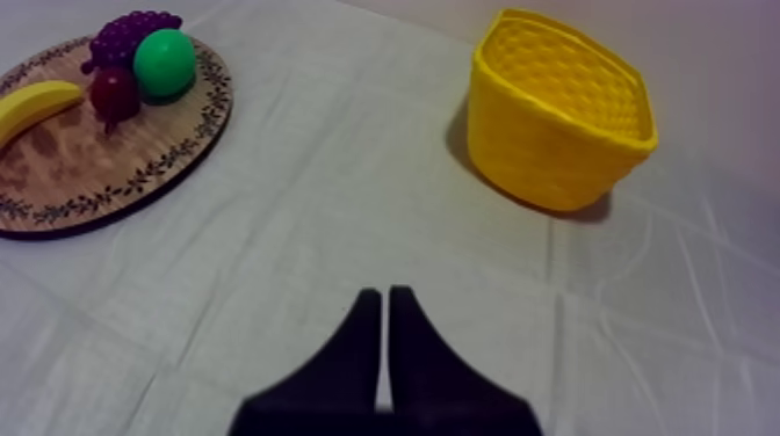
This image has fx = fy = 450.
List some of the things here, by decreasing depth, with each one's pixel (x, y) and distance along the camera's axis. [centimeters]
- purple toy grapes: [117, 42]; 35.4 cm
- green ball: [164, 62]; 34.4 cm
- dark red toy fruit: [114, 95]; 32.4 cm
- yellow basket: [556, 117]; 31.8 cm
- yellow toy banana: [34, 103]; 30.4 cm
- round wooden board: [62, 176]; 29.2 cm

